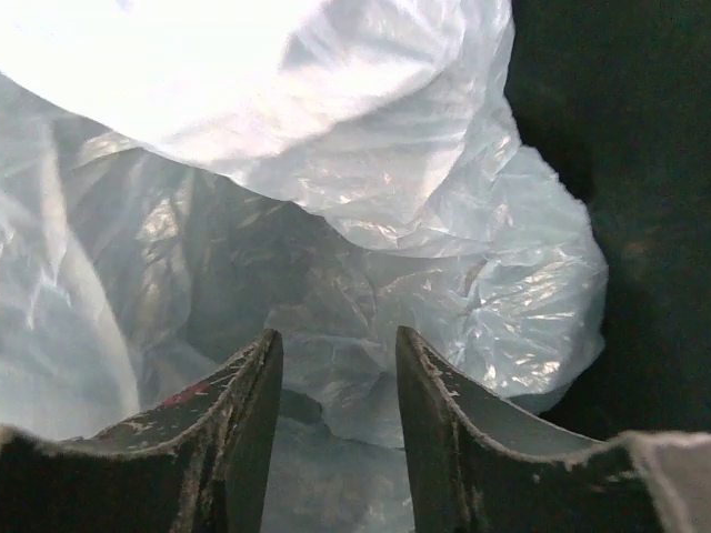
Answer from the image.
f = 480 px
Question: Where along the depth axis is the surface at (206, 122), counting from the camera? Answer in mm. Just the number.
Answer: 135

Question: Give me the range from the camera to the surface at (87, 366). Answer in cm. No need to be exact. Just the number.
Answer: 16

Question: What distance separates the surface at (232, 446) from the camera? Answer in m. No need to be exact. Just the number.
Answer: 0.08

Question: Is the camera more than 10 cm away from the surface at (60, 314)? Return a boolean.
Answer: true

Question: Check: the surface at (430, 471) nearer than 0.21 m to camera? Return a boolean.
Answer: true

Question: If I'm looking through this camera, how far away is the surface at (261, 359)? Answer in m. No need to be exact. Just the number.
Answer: 0.11

